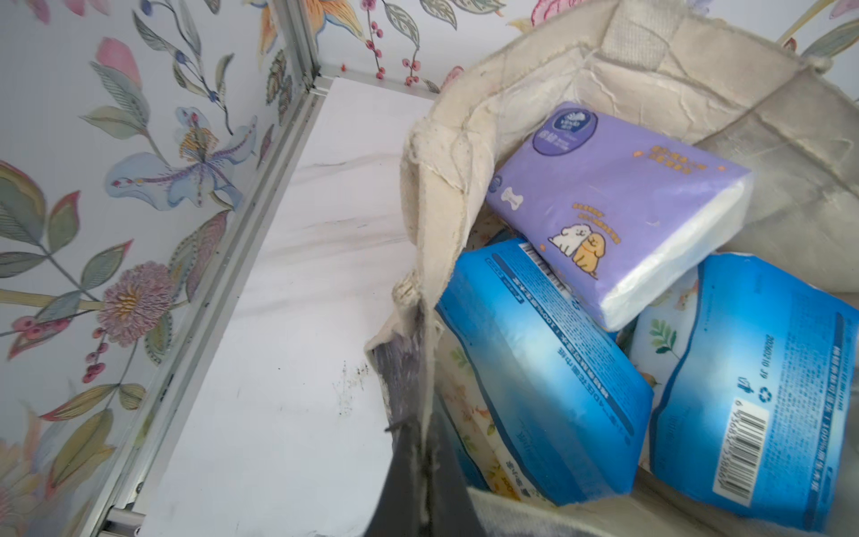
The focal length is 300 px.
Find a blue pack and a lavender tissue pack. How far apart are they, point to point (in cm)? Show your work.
Blue pack: pixel (744, 342), depth ≈ 14.9 cm
Lavender tissue pack: pixel (624, 204), depth ≈ 15.1 cm
Offset across the image ≈ 8.7 cm
Depth offset = 15.1 - 14.9 = 0.2 cm
Straight-line distance = √(offset across the image² + depth offset²) = √(8.7² + 0.2²) = 8.7 cm
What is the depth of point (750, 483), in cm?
13.6
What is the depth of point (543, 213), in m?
0.171
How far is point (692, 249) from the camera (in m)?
0.144
